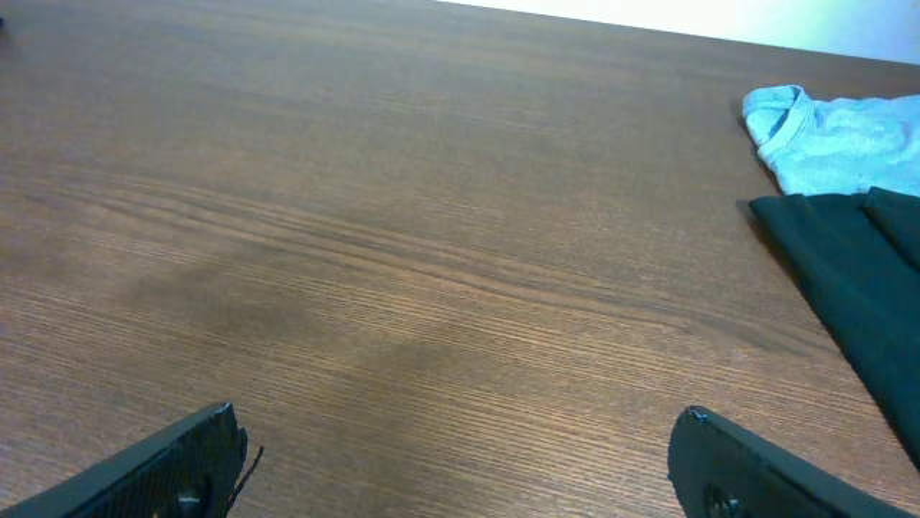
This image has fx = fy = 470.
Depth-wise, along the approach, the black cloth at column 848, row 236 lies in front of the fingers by 21cm.
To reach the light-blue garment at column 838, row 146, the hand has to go right.
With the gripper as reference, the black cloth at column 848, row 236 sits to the right.
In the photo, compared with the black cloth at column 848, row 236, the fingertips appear lower.
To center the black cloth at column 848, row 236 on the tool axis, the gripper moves 25cm right and 4cm down.
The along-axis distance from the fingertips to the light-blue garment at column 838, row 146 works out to 31cm.
